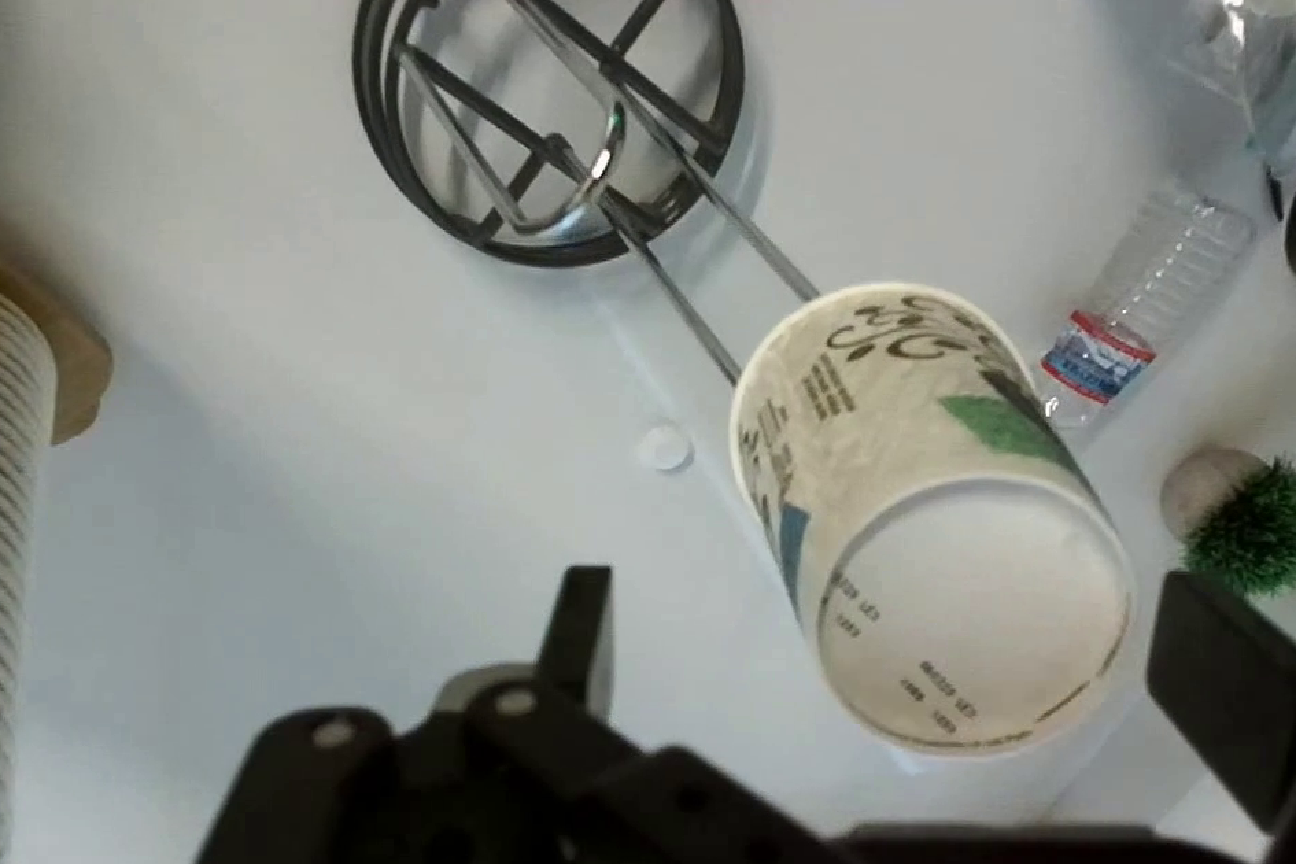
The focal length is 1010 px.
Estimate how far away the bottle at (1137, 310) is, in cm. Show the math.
Physical size: about 6.6 cm
Opposite edges: (1096, 283), (1184, 342)
Size in the image = sqrt((1184 - 1096)^2 + (342 - 283)^2) = 106 px
Depth = focal length * physical size / size in the image = 1010 * 6.6 / 106 = 62.9 cm
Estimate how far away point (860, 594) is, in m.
0.193
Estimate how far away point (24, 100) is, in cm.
37.6
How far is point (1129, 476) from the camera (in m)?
0.820
